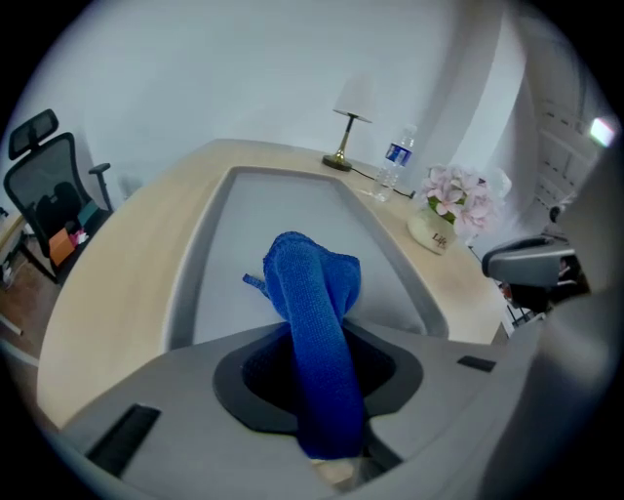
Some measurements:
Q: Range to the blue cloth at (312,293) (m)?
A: Roughly 0.084 metres
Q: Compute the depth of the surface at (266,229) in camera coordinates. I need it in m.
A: Roughly 0.187 metres
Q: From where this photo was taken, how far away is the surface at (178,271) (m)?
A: Roughly 0.105 metres
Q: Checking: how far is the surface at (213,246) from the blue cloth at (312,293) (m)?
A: Roughly 0.131 metres
